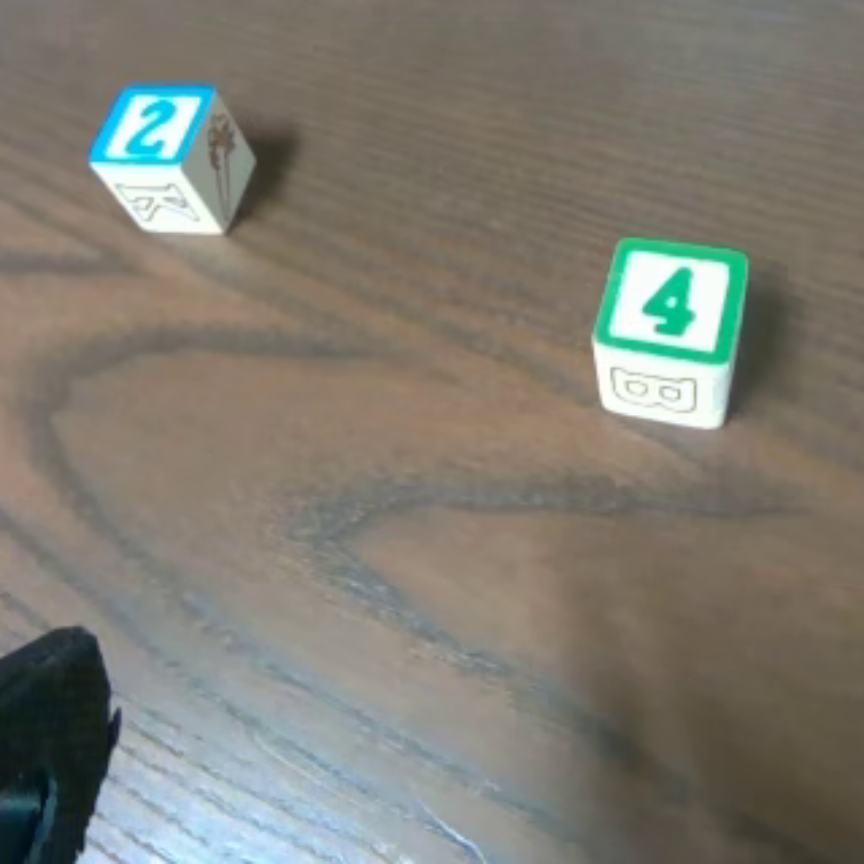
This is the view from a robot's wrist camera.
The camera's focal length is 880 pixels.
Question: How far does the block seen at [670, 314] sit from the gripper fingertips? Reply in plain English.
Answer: Straight-line range from the fingertips to the block seen at [670, 314]: 10.9 cm.

